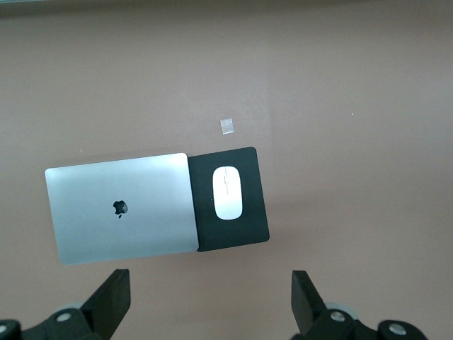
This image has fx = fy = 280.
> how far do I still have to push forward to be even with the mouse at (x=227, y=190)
About 42.0 cm, forward only.
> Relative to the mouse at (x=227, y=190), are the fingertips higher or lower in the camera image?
The fingertips are lower in the camera image.
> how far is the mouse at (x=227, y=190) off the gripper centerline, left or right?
0.7 cm to the right or so.
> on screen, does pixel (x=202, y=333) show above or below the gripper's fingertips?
In the camera image, pixel (x=202, y=333) is below the gripper's fingertips.
